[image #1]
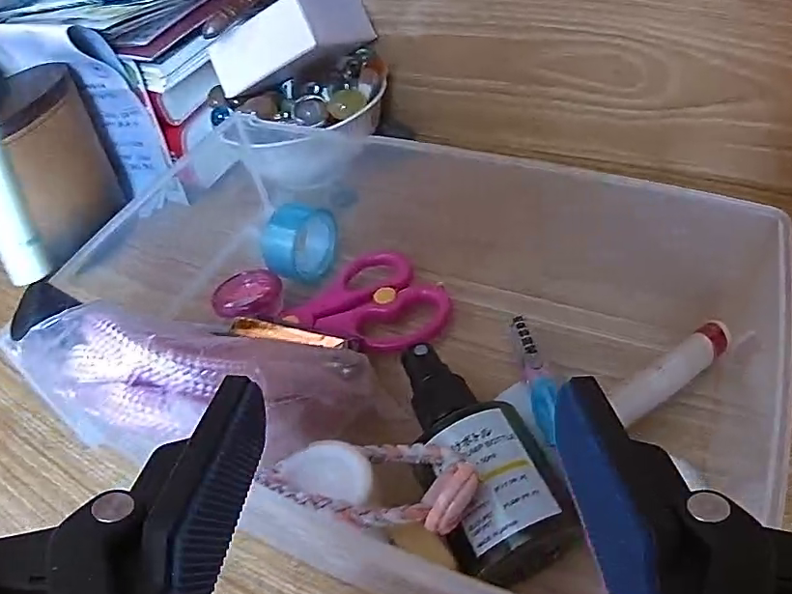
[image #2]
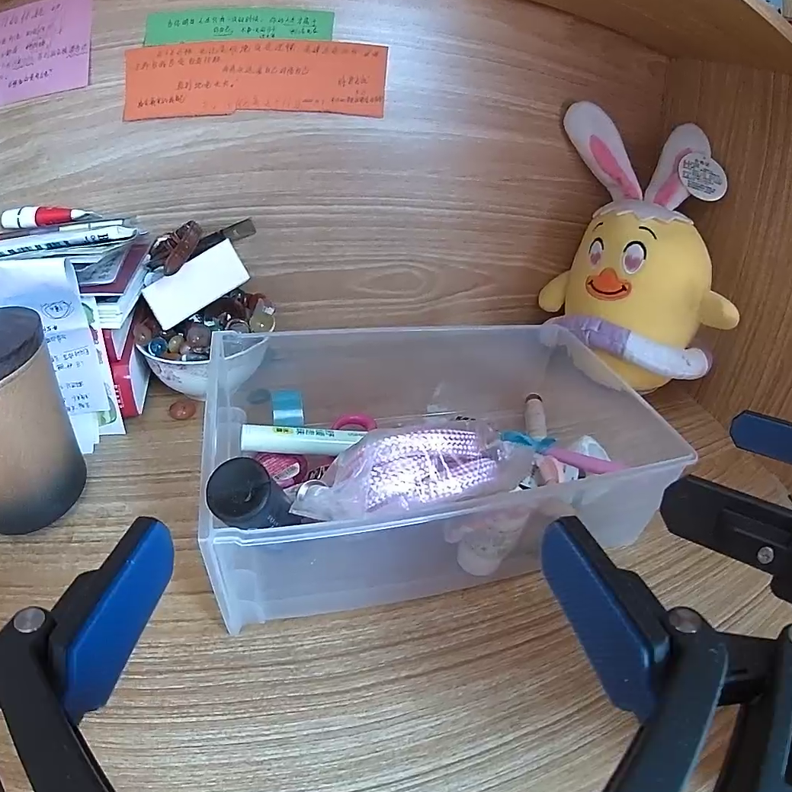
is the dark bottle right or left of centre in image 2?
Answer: left
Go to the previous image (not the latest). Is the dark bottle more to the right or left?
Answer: right
